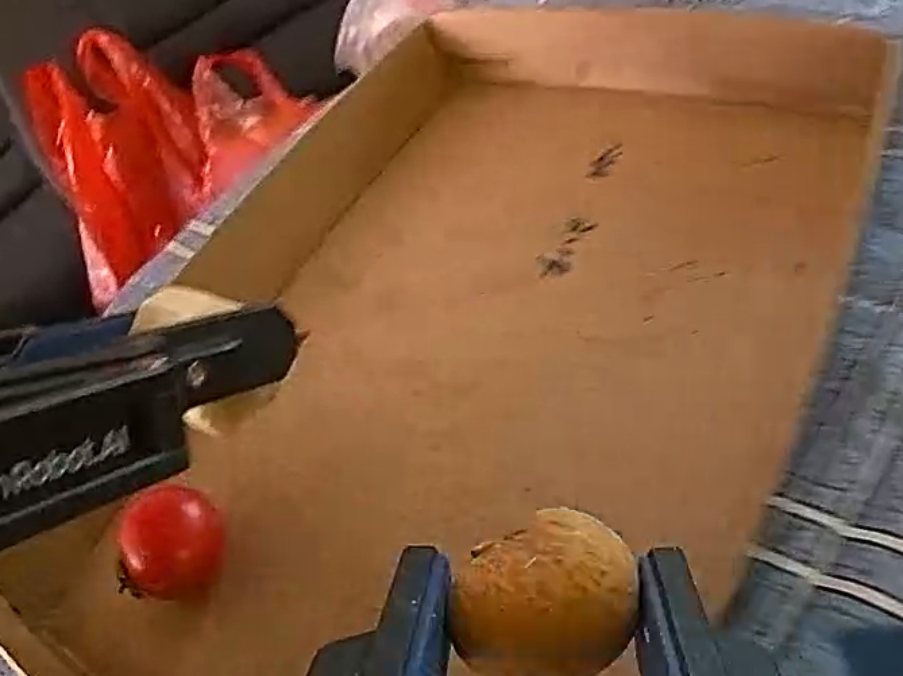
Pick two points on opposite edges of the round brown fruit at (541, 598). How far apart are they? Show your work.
Real size ~ 2.5 cm
Opposite edges: (452, 598), (639, 598)
Apparent size = 639 - 452 = 187 px
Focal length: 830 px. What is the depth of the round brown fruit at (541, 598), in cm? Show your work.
Distance = focal length * real size / apparent size = 830 * 2.5 / 187 = 11.1 cm
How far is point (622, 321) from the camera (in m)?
0.246
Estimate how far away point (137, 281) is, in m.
0.340
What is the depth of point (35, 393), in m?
0.106
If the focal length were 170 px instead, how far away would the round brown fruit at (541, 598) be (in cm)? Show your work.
Distance = focal length * real size / apparent size = 170 * 2.5 / 187 = 2.3 cm
